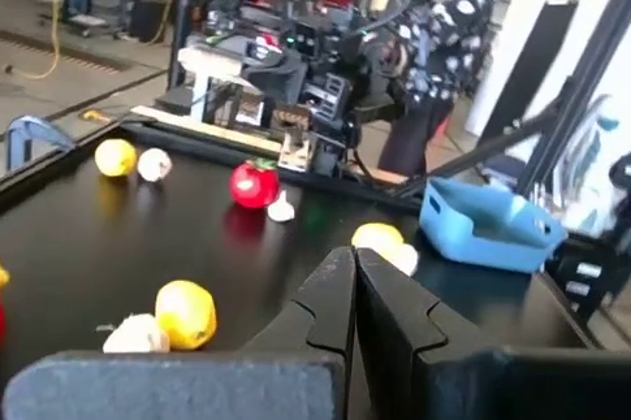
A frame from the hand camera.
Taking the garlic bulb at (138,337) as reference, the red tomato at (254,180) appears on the right side in the photo.
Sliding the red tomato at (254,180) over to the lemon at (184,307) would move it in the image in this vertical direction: down.
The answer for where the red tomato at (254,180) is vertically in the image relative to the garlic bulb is up.
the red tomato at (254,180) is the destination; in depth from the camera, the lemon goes farther
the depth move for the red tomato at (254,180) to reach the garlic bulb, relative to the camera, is closer
